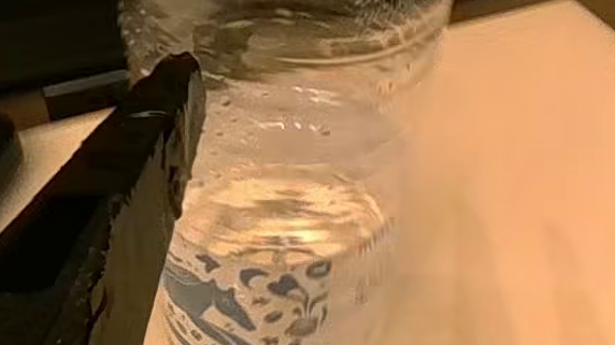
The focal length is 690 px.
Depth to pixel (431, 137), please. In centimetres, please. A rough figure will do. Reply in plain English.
The camera is separated from pixel (431, 137) by 31 cm.
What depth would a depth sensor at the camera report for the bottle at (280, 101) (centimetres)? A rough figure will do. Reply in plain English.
The range from the camera to the bottle at (280, 101) is 13 cm.
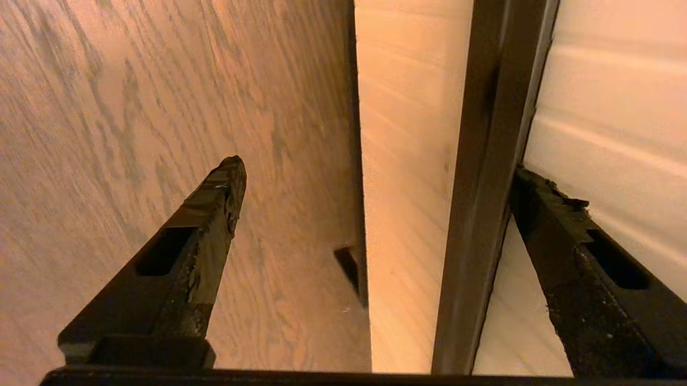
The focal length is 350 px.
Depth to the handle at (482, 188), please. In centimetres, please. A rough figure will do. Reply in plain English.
The camera is separated from the handle at (482, 188) by 13 cm.
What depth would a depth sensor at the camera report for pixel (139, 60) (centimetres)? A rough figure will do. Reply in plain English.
The range from the camera to pixel (139, 60) is 29 cm.
